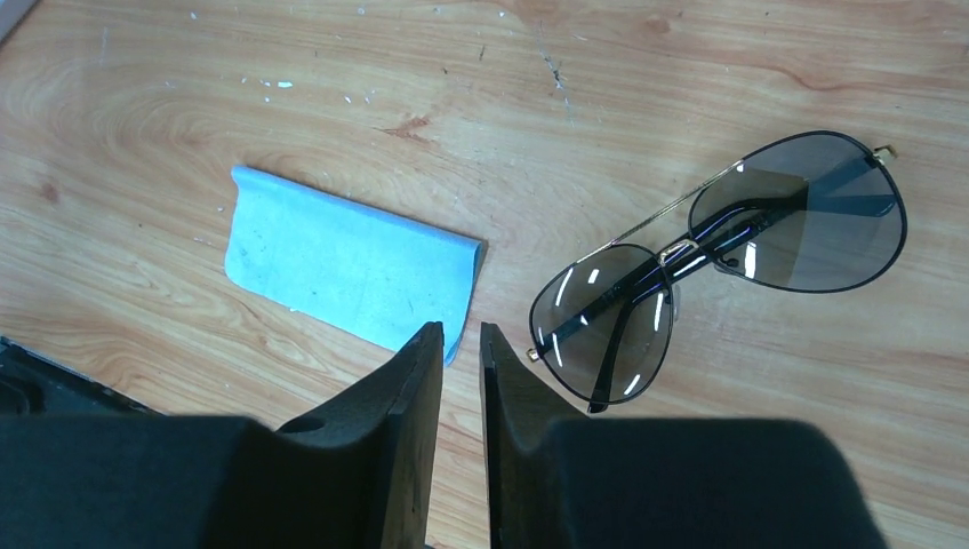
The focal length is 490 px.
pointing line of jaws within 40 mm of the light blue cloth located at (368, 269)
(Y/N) N
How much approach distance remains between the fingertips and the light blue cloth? around 76 mm
